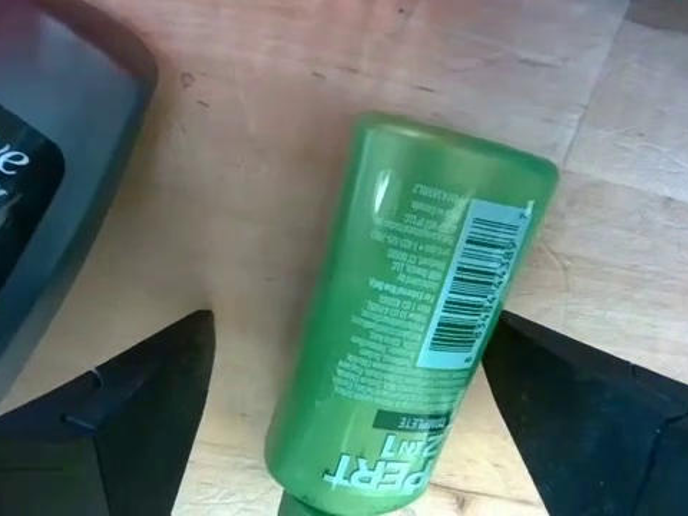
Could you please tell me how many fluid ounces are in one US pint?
16 fluid ounces

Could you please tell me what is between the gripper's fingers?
A green bottle

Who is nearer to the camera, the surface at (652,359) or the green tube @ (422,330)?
green tube @ (422,330)

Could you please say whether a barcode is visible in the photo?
Yes, a barcode is visible.

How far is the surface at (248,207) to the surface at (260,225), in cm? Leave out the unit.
0.5

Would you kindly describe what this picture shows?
A green Pert bottle lies upside down in view between two black gripper fingers on a light wooden surface, with part of a dark container at the left edge.

